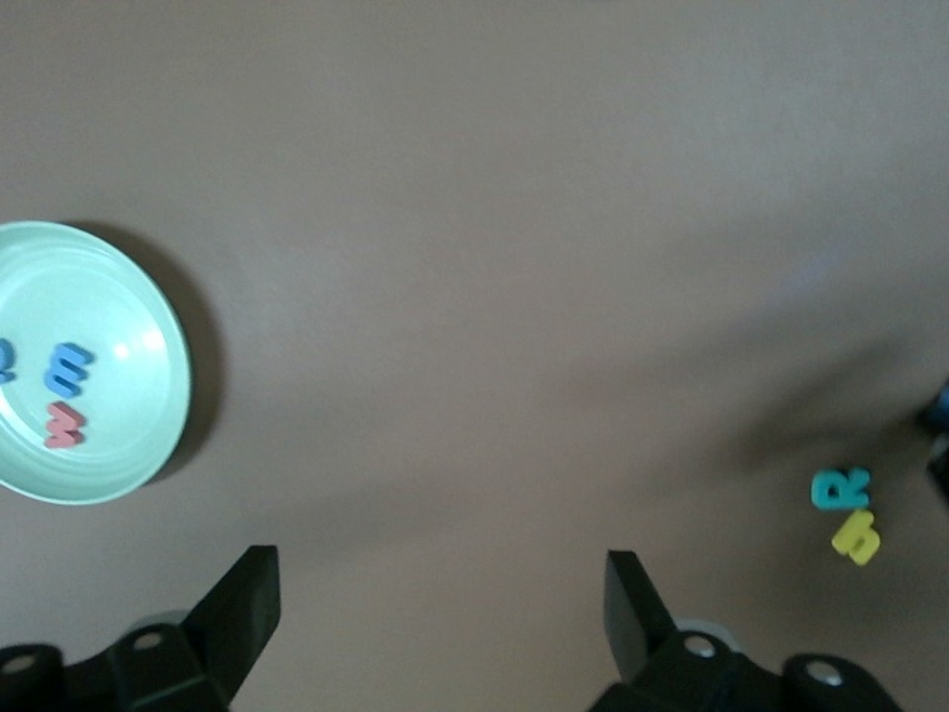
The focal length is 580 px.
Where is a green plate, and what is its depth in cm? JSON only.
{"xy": [70, 289], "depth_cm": 40.3}
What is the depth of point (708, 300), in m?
0.38
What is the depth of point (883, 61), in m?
0.34
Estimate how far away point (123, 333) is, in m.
0.41
